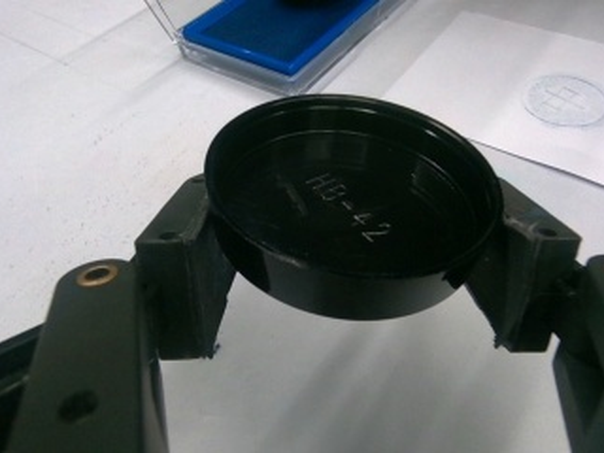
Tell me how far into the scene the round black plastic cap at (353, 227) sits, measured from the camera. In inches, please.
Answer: ~3.9 inches
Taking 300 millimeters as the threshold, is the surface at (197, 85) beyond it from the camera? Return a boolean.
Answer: false
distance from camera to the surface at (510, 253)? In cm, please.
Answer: ~8.2 centimeters
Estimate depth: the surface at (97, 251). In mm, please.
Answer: ~170 millimeters
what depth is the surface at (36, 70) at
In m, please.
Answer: ~0.262 meters
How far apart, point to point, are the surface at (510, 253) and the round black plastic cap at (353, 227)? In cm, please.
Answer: ~3.5 centimeters
